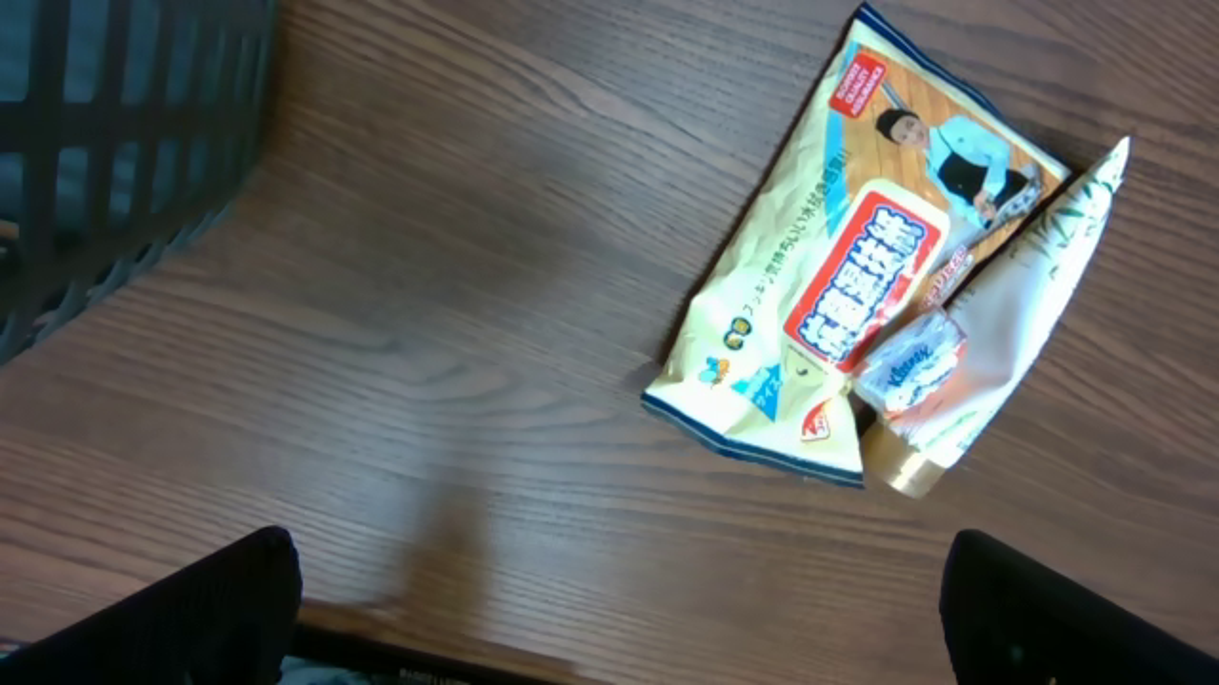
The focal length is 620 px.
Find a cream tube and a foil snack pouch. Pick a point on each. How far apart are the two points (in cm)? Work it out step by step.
Cream tube: pixel (1004, 311), depth ≈ 33.2 cm
Foil snack pouch: pixel (907, 183), depth ≈ 32.3 cm
Difference across the image ≈ 8.8 cm
Depth difference = 33.2 - 32.3 = 0.9 cm
Total distance = √(difference across the image² + depth difference²) = √(8.8² + 0.9²) = 8.8 cm
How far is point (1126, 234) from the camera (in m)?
0.36
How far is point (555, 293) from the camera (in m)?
0.34
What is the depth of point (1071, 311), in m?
0.38
